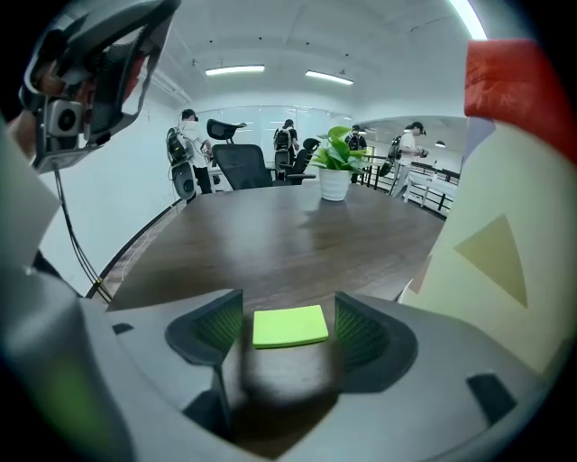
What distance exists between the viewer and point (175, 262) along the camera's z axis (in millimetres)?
176

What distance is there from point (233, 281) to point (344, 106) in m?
5.60

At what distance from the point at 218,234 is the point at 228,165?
756 millimetres

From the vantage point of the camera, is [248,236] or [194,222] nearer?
[248,236]

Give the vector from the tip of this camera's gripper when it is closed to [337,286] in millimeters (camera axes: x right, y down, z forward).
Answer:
(67, 19, 42)

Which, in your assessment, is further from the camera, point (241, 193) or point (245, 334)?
point (241, 193)

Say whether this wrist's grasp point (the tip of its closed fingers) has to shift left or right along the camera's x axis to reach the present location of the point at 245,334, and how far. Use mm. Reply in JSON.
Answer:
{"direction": "left", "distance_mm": 31}

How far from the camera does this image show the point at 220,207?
0.38 metres

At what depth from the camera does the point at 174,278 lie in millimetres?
149

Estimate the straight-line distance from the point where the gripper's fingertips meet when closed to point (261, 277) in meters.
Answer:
0.06

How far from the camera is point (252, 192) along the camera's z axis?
0.52m

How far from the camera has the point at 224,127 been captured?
82.2cm

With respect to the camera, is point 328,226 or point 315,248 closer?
point 315,248

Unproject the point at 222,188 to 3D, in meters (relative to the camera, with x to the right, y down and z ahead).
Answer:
(-1.782, -1.041, 3.435)

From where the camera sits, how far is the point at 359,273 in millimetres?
163

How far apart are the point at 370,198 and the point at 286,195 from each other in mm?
312

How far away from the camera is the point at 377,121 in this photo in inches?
120.37

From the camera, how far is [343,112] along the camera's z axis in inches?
140.06

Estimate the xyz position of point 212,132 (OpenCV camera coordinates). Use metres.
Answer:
(-0.560, -0.701, 0.817)

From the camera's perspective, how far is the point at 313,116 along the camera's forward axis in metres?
3.50

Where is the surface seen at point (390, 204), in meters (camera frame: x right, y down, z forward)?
(0.367, -0.077, 0.411)

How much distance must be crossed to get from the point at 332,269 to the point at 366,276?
0.05m

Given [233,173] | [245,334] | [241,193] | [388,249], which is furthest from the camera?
[233,173]

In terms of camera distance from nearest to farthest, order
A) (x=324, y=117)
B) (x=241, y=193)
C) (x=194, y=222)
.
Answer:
(x=194, y=222) → (x=241, y=193) → (x=324, y=117)

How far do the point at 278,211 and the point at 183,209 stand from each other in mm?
313

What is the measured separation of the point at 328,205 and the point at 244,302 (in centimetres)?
33.7

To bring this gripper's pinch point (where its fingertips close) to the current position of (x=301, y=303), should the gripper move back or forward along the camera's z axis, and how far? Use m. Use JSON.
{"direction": "forward", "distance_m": 0.025}
